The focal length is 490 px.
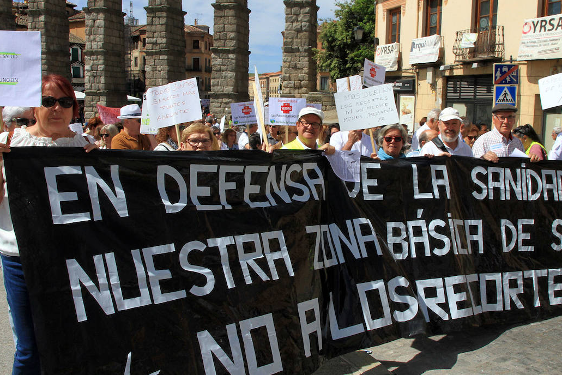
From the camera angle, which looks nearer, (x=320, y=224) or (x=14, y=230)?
(x=14, y=230)

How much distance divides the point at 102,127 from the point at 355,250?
6.18 meters

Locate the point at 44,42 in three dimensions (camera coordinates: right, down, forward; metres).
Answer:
(-15.19, -9.41, 32.55)

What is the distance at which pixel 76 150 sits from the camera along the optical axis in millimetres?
2602

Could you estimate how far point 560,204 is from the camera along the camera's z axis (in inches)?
168

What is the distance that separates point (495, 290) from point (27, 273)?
3294mm

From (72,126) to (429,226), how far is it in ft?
18.5

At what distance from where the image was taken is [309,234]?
128 inches

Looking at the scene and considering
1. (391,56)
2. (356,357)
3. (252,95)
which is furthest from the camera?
(252,95)

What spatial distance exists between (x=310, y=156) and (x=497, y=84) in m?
8.19

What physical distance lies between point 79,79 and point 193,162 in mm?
69702

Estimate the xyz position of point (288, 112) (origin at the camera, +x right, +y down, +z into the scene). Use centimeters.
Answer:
(15, -148, 959)

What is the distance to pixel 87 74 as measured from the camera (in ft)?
103

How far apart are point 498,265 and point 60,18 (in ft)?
115

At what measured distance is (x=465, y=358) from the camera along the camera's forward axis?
11.5 ft

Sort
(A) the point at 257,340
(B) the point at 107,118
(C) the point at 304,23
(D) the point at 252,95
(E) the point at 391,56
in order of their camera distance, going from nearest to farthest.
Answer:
1. (A) the point at 257,340
2. (B) the point at 107,118
3. (E) the point at 391,56
4. (C) the point at 304,23
5. (D) the point at 252,95

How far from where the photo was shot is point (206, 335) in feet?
8.95

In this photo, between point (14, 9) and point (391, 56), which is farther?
point (14, 9)

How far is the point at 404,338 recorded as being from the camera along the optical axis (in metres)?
3.88

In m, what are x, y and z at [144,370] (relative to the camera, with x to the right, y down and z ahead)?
(-0.68, 0.92, 2.55)

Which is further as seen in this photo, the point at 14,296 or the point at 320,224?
the point at 320,224

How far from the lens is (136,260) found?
2.63 metres

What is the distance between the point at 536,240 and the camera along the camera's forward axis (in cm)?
409
